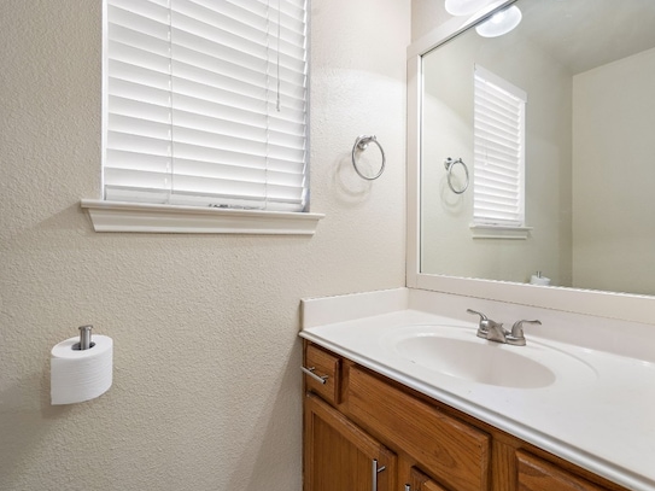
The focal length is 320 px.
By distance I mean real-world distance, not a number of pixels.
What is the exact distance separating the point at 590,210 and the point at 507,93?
1.81 ft

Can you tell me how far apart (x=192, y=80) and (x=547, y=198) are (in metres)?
1.21

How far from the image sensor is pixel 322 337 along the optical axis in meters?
1.05

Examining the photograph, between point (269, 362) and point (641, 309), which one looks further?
point (269, 362)

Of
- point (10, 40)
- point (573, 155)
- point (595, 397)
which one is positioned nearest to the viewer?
point (595, 397)

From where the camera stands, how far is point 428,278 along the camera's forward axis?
1353 mm

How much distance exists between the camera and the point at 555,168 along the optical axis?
1047 mm

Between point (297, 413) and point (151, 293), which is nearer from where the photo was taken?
point (151, 293)

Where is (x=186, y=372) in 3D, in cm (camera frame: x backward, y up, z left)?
(-97, -37, 41)

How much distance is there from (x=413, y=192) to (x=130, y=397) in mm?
1232

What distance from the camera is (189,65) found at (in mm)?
994

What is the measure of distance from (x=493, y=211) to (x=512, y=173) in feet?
0.52

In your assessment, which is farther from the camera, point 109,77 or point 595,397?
point 109,77

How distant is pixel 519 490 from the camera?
1.75ft

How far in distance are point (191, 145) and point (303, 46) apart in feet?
1.86

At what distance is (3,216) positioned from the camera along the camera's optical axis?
2.56ft

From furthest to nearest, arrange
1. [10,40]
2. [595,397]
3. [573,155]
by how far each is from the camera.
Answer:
1. [573,155]
2. [10,40]
3. [595,397]

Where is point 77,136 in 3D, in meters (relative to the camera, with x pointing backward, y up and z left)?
(-0.85, 0.27, 0.62)

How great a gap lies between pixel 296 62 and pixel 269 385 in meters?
1.14

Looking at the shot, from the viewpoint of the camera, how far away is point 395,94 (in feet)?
4.62

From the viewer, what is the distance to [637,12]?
33.6 inches

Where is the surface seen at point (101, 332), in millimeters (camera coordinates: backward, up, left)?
(-870, -224, 575)

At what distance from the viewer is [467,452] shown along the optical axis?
606 millimetres
